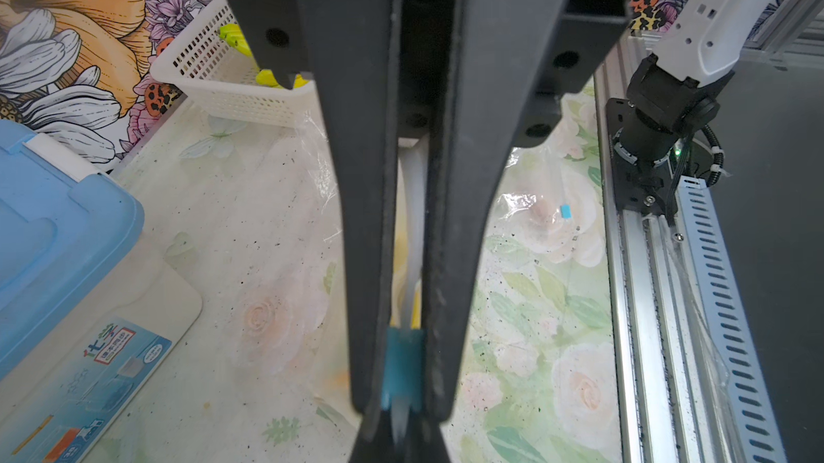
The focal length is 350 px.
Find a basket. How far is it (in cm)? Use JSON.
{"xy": [202, 64], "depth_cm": 58.3}
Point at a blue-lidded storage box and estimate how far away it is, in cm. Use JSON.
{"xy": [30, 225], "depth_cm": 26.8}
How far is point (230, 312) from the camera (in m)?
0.40
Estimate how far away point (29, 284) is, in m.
0.24
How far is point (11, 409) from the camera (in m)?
0.25
